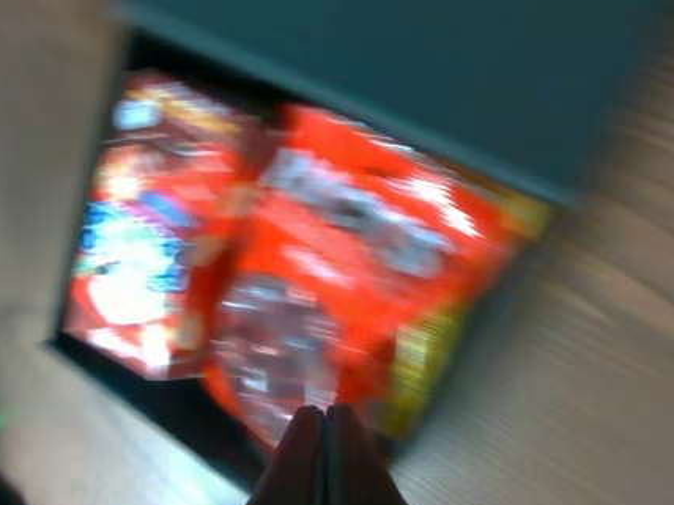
[request] Depth reading at point (66, 232)?
[reply] approx. 36.3 cm
[request] Which is nearer to the camera, would you say: point (375, 482) or point (293, 79)?
[reply] point (375, 482)
[request] Find the depth of point (566, 123).
[reply] approx. 17.4 cm
[request] what is distance of point (630, 104) to the camera
[reply] approx. 22.8 cm
